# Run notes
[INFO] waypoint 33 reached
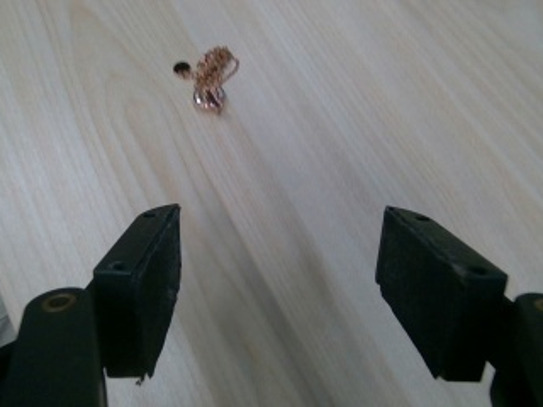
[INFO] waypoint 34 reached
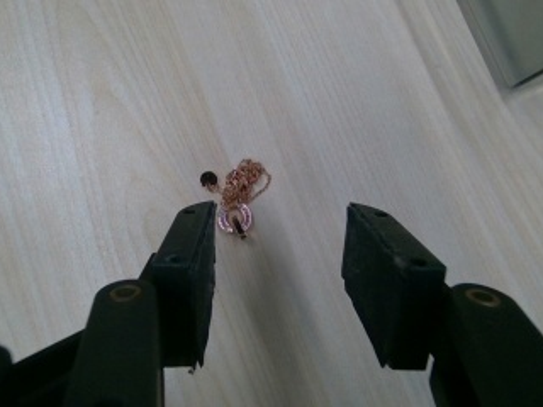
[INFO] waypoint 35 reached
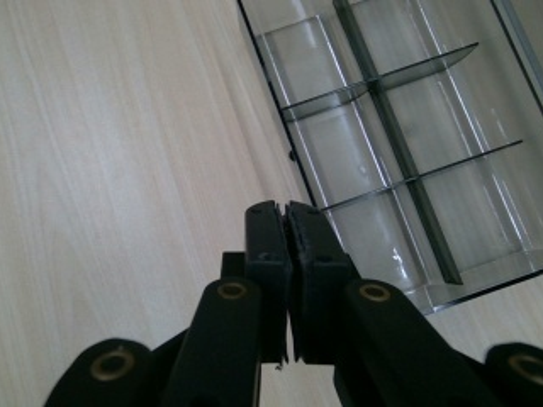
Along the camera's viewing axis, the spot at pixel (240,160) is 0.225 meters out.
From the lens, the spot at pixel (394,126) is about 0.229 meters away.
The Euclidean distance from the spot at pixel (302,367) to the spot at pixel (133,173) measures 0.153 meters.
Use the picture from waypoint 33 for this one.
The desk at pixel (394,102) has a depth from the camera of 0.155 meters.
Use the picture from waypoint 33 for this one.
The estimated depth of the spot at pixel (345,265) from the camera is 0.138 meters.
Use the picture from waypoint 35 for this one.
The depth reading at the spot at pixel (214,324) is 0.060 meters.
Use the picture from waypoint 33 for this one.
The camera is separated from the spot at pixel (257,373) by 0.126 meters.
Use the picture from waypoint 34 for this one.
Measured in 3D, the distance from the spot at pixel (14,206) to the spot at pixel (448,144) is 0.170 meters.
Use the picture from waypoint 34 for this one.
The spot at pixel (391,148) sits 0.149 meters from the camera.
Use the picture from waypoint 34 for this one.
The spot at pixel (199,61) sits 0.145 meters from the camera.
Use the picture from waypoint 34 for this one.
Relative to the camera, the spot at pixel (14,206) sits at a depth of 0.131 meters.
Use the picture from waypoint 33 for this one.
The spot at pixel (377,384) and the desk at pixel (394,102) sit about 0.108 meters from each other.
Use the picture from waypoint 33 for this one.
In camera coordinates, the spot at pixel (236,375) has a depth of 0.125 meters.
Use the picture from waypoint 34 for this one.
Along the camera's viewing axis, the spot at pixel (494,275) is 0.149 meters out.
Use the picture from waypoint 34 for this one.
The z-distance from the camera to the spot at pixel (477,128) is 0.154 meters.
